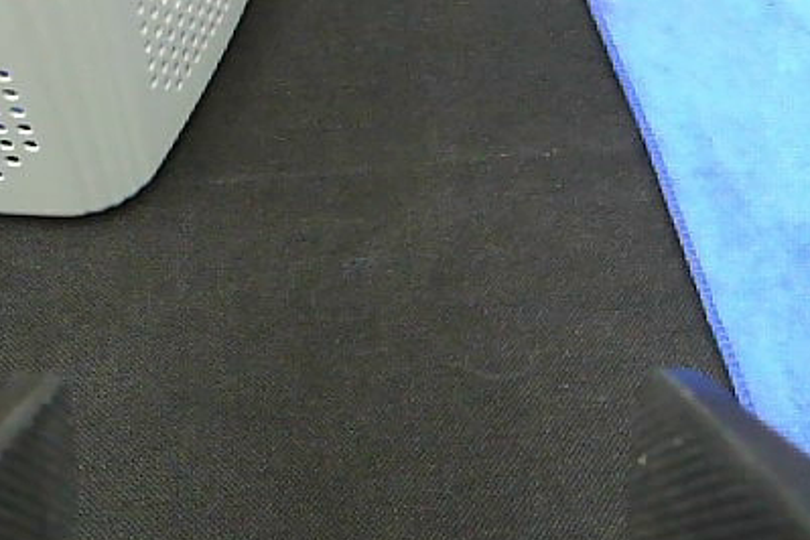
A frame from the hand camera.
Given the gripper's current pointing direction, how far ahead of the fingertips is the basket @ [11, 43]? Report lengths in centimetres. 23.4 cm
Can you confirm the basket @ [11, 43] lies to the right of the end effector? nope
